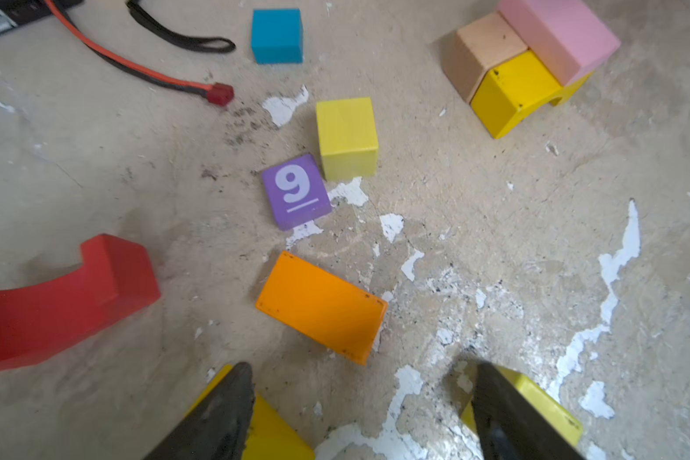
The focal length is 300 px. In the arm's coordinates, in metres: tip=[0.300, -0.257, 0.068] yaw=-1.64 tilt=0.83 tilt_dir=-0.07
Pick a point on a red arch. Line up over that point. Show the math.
Red arch: pixel (52, 305)
Spot straight below the gripper: (359, 366)
Gap right in the image ≈ -0.141 m
Gap up in the image ≈ 0.025 m
Image right, in the arm's axes = (cos(yaw), sin(yaw)) = (cos(-1.64), sin(-1.64)) = (-0.069, -0.998)
Image up, in the arm's axes = (-sin(yaw), cos(yaw)) = (0.998, -0.069)
Move = gap right × image right + gap up × image up = -0.141 × (-0.069, -0.998) + 0.025 × (0.998, -0.069) = (0.035, 0.139) m
Target = tip + move = (0.300, -0.257) + (0.035, 0.139) = (0.335, -0.118) m
Distance to move = √(0.035² + 0.139²) = 0.143 m
Lined up to begin with (within 0.02 m)? 0.143 ≥ 0.02, so no
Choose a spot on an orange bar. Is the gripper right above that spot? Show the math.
Orange bar: pixel (322, 307)
Spot straight below the gripper: (359, 366)
Gap right in the image ≈ -0.017 m
Gap up in the image ≈ 0.025 m
Image right, in the arm's axes = (cos(yaw), sin(yaw)) = (cos(-1.64), sin(-1.64)) = (-0.069, -0.998)
Image up, in the arm's axes = (-sin(yaw), cos(yaw)) = (0.998, -0.069)
Move = gap right × image right + gap up × image up = -0.017 × (-0.069, -0.998) + 0.025 × (0.998, -0.069) = (0.026, 0.015) m
Target = tip + move = (0.300, -0.257) + (0.026, 0.015) = (0.326, -0.242) m
Distance to move = √(0.026² + 0.015²) = 0.030 m
Lined up (within 0.02 m)? 0.030 ≥ 0.02, so no
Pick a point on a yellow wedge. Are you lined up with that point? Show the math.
Yellow wedge: pixel (276, 447)
Spot straight below the gripper: (359, 366)
Gap right in the image ≈ -0.033 m
Gap up in the image ≈ -0.026 m
Image right, in the arm's axes = (cos(yaw), sin(yaw)) = (cos(-1.64), sin(-1.64)) = (-0.069, -0.998)
Image up, in the arm's axes = (-sin(yaw), cos(yaw)) = (0.998, -0.069)
Move = gap right × image right + gap up × image up = -0.033 × (-0.069, -0.998) + (-0.026) × (0.998, -0.069) = (-0.024, 0.035) m
Target = tip + move = (0.300, -0.257) + (-0.024, 0.035) = (0.276, -0.222) m
Distance to move = √((-0.024)² + 0.035²) = 0.042 m
Lined up (within 0.02 m)? 0.042 ≥ 0.02, so no
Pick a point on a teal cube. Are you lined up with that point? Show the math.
Teal cube: pixel (276, 36)
Spot straight below the gripper: (359, 366)
Gap right in the image ≈ -0.051 m
Gap up in the image ≈ 0.176 m
Image right, in the arm's axes = (cos(yaw), sin(yaw)) = (cos(-1.64), sin(-1.64)) = (-0.069, -0.998)
Image up, in the arm's axes = (-sin(yaw), cos(yaw)) = (0.998, -0.069)
Move = gap right × image right + gap up × image up = -0.051 × (-0.069, -0.998) + 0.176 × (0.998, -0.069) = (0.179, 0.039) m
Target = tip + move = (0.300, -0.257) + (0.179, 0.039) = (0.479, -0.218) m
Distance to move = √(0.179² + 0.039²) = 0.183 m
Lined up (within 0.02 m)? 0.183 ≥ 0.02, so no
